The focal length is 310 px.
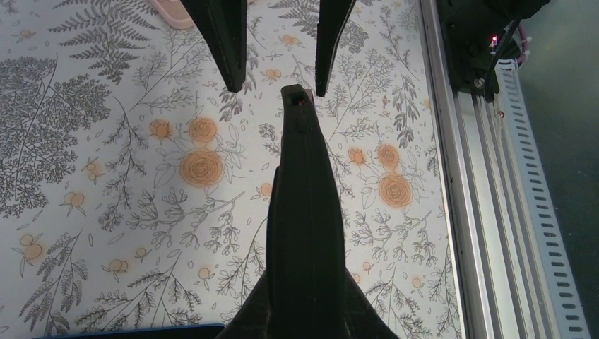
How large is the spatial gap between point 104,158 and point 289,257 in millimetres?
270

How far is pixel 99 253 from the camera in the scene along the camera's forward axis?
0.25m

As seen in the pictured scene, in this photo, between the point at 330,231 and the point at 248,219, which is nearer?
the point at 330,231

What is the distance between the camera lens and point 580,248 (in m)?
0.36

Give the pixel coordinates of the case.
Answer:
[155, 333]

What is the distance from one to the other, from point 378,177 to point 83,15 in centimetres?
35.6

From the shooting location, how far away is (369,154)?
1.123 feet

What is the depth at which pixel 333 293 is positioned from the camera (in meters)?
0.07

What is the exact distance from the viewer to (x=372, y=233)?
0.31 metres

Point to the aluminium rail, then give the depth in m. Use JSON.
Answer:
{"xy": [487, 212], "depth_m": 0.350}

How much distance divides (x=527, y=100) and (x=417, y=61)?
0.574 ft

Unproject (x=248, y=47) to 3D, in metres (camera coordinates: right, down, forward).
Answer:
(-0.060, -0.141, 0.355)

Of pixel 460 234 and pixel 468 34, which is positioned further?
pixel 468 34

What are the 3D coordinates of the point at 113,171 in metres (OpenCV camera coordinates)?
(-0.167, 0.003, 0.270)

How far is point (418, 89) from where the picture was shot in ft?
1.30

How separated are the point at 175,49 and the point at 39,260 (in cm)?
23.1

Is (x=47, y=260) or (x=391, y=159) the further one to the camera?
(x=391, y=159)

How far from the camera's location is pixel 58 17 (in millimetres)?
310

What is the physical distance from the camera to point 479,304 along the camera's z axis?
309 millimetres
